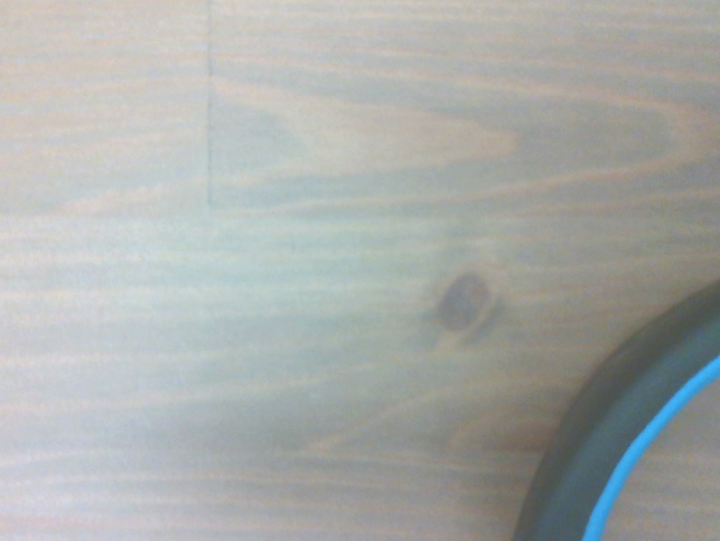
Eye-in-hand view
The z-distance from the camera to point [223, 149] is 6.2 in.
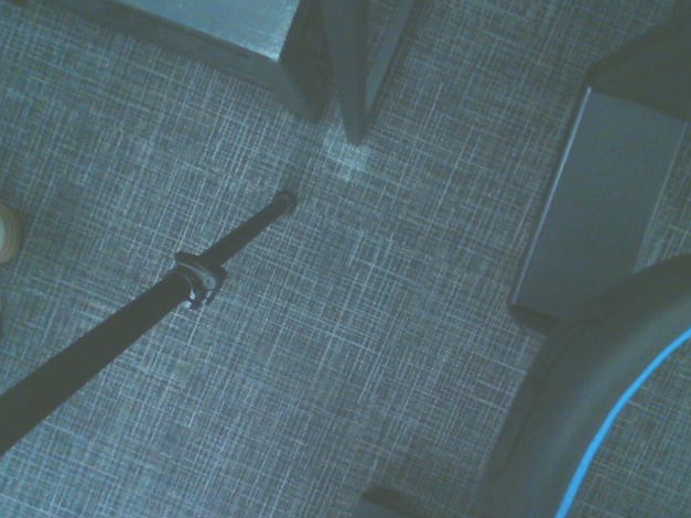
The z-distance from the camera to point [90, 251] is 35.2 in.
